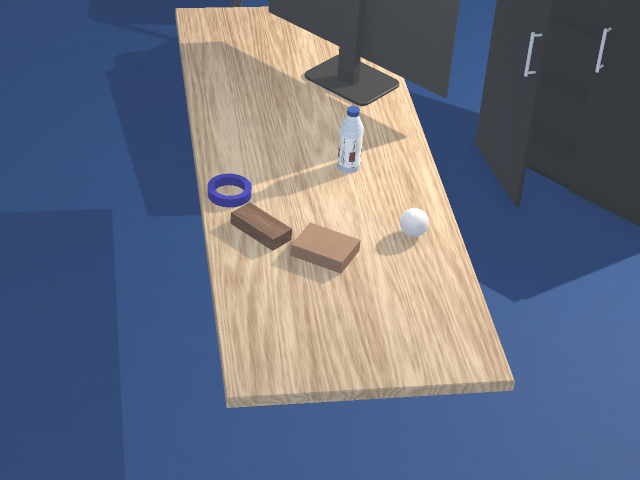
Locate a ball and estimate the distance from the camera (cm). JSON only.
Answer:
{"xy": [414, 222], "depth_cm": 319.9}

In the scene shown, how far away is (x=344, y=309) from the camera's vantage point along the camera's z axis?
302.5cm

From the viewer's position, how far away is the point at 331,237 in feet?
10.40

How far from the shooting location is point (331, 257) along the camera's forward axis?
10.212ft

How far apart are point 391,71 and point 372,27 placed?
0.409ft

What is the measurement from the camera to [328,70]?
149.49 inches

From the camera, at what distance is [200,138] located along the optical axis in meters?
3.52

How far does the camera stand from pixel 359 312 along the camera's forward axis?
302.0 cm

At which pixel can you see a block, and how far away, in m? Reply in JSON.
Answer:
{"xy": [261, 226], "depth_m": 3.187}

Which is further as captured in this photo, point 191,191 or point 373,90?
point 191,191

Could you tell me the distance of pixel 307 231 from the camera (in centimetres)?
318.3

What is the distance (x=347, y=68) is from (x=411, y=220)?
0.68 m

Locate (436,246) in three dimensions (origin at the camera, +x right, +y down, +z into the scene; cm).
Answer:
(26.8, 1.5, 322.1)

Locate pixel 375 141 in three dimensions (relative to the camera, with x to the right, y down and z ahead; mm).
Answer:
(141, -250, 3552)

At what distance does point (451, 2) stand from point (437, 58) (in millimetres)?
167

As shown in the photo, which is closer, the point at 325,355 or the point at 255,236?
the point at 325,355

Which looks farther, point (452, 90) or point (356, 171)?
point (452, 90)

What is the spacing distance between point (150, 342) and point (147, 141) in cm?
103.3

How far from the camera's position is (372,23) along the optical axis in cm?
362.8
